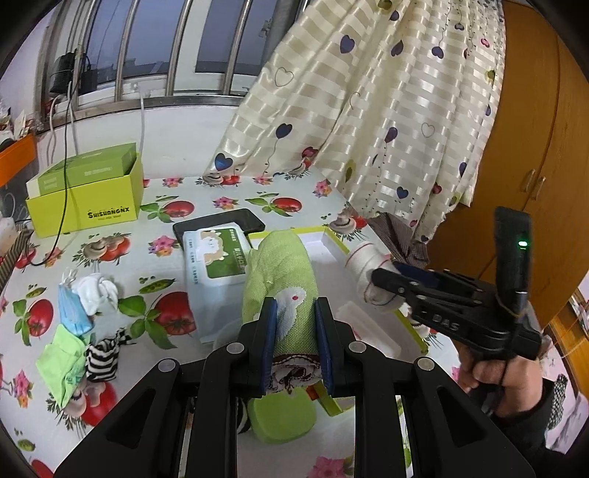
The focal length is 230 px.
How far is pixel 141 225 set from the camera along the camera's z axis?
358mm

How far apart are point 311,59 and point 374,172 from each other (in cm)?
46.3

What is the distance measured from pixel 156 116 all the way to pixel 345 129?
0.51 m

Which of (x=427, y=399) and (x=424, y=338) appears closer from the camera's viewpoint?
(x=427, y=399)

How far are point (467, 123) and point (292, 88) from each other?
26.42 inches

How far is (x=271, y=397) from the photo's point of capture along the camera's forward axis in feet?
0.49

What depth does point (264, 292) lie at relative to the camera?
0.14 meters

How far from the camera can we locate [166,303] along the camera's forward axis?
0.26 meters

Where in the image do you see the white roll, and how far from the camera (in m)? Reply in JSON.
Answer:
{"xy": [364, 261], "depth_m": 0.231}

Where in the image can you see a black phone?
(242, 218)

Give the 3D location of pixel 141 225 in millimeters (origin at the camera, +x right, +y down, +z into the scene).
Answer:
(-287, -40, 358)

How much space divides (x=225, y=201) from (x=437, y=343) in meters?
0.50

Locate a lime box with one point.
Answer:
(88, 195)

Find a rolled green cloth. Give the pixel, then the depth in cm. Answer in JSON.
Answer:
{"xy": [282, 279], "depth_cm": 13.9}

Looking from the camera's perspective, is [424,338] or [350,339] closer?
[350,339]

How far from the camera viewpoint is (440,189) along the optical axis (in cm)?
74.7

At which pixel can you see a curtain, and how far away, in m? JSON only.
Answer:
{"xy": [387, 110], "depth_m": 0.493}

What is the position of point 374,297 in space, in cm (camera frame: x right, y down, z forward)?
(8.4, 5.2, 21.9)

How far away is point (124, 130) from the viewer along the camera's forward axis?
380mm

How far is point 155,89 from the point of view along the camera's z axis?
0.38 meters

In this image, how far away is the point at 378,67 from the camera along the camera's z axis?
0.43 m

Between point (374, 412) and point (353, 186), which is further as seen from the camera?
point (353, 186)
